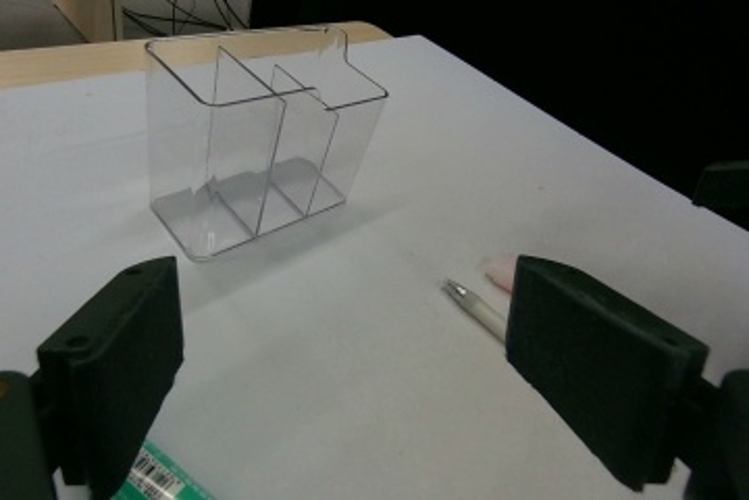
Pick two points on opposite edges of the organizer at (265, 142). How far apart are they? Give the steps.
Actual size ≈ 13.0 cm
Edge pixels: (151, 152), (370, 136)
Size in the image = sqrt((370 - 151)^2 + (152 - 136)^2) = 220 px
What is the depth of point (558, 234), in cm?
36.4
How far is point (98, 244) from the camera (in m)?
0.250
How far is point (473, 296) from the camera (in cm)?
28.4
